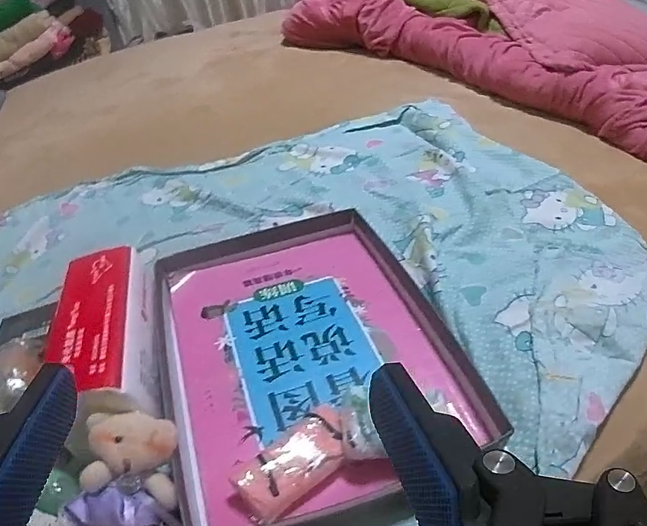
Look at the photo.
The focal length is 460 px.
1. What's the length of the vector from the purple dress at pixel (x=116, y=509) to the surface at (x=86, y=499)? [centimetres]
2.6 cm
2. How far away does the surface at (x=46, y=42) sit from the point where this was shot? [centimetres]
151.3 cm
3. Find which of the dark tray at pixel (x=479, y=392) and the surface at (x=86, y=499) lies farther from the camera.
the dark tray at pixel (x=479, y=392)
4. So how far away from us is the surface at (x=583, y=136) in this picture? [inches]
25.5 in
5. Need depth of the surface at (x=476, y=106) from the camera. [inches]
30.4 in
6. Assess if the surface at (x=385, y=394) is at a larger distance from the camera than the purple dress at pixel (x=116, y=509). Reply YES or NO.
NO
